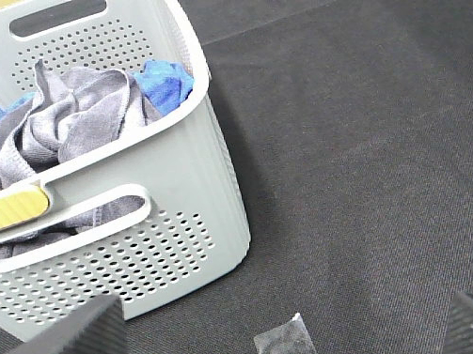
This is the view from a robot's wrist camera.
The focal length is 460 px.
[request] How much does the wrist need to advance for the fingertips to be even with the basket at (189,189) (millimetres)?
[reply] Around 222 mm forward.
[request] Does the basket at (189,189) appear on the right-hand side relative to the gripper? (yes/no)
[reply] No
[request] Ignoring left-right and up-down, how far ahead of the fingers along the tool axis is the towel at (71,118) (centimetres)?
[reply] Approx. 34.2 cm.
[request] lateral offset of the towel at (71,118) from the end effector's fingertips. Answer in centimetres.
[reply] Probably 19.7 cm left.
